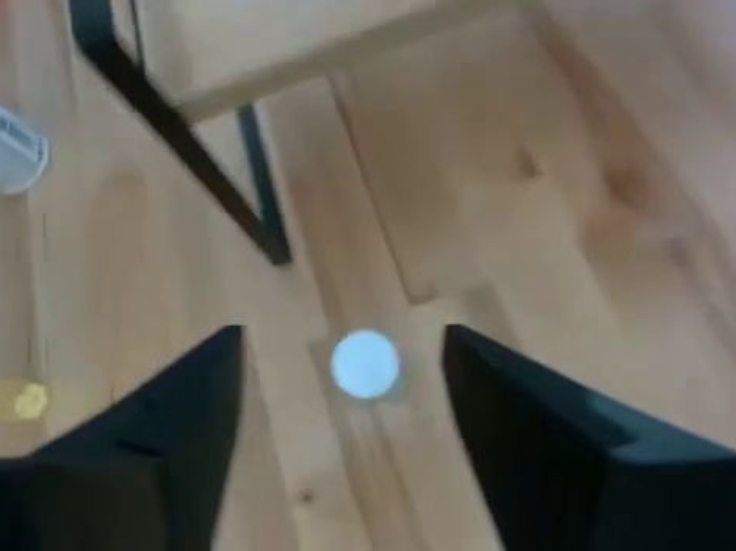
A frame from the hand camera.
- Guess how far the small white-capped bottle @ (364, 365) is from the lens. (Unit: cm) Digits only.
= 20
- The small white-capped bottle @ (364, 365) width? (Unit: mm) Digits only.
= 27
